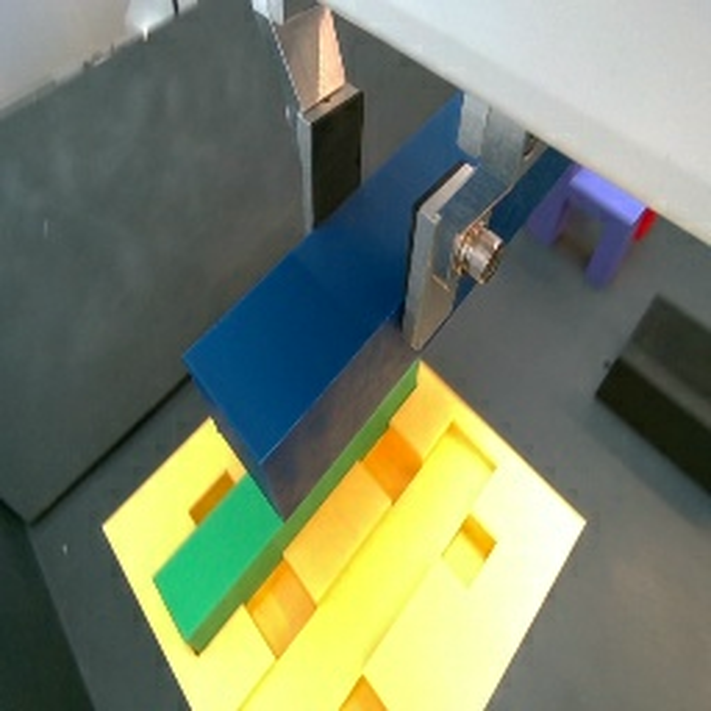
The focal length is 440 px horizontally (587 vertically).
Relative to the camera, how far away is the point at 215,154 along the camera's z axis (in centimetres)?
40.6

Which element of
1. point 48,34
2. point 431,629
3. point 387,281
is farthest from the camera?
point 48,34

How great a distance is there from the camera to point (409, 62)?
0.512m

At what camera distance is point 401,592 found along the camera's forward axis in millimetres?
275

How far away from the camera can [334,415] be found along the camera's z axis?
0.148 m

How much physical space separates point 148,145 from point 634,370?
43.0cm

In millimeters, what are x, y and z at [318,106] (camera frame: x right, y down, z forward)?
(-10, -62, 143)

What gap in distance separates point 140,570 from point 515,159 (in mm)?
287

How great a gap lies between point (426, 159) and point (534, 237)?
342 millimetres

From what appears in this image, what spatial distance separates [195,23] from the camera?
1.285ft

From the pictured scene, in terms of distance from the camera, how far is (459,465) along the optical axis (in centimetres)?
31.2

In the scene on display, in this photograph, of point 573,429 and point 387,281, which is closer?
point 387,281

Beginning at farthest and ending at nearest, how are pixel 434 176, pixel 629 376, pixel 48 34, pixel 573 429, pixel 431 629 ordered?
pixel 48 34
pixel 573 429
pixel 629 376
pixel 431 629
pixel 434 176

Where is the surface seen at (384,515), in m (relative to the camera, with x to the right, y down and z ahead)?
(0.025, 0.080, 0.295)

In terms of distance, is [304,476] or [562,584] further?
[562,584]

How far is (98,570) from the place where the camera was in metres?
0.337

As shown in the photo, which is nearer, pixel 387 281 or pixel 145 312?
pixel 387 281

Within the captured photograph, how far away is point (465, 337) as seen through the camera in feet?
1.373

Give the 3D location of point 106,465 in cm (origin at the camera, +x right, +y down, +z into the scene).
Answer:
(-20.9, 7.0, 37.7)

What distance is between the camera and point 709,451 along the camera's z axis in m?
0.325

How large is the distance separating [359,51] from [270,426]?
1.445 ft

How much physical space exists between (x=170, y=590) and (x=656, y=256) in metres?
0.506

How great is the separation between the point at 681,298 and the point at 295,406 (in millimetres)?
458
